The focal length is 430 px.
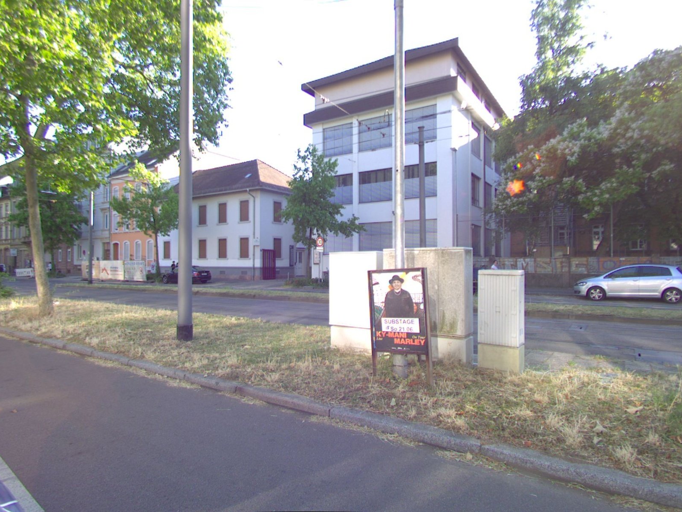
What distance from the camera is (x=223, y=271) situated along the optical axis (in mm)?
38751

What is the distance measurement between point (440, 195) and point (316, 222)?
27.5ft

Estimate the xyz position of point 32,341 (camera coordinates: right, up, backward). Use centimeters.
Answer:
(-575, -155, -755)

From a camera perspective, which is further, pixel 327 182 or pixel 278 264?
pixel 278 264

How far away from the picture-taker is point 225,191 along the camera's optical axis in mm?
38019

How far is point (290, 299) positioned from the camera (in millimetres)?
17421

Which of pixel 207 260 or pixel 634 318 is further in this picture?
pixel 207 260

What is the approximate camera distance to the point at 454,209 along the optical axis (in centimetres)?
2827

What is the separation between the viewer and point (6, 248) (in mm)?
65690

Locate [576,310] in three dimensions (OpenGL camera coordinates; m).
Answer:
(6.63, -1.51, -12.56)

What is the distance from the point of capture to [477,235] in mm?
33791

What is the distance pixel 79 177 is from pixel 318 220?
1728cm

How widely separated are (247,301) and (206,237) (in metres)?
24.0

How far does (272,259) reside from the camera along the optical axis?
124 ft

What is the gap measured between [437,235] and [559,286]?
7.52 metres

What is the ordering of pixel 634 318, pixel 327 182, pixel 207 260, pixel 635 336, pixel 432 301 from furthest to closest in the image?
pixel 207 260 → pixel 327 182 → pixel 634 318 → pixel 635 336 → pixel 432 301

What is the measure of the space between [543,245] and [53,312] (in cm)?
3875

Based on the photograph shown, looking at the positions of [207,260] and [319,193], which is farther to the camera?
[207,260]

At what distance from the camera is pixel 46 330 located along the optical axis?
8.04 m

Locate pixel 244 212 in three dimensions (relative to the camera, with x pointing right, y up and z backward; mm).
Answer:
(-8701, 3796, -37496)

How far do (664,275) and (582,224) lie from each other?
81.2 ft

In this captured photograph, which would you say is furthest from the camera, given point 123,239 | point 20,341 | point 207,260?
point 123,239

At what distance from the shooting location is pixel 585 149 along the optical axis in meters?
23.9
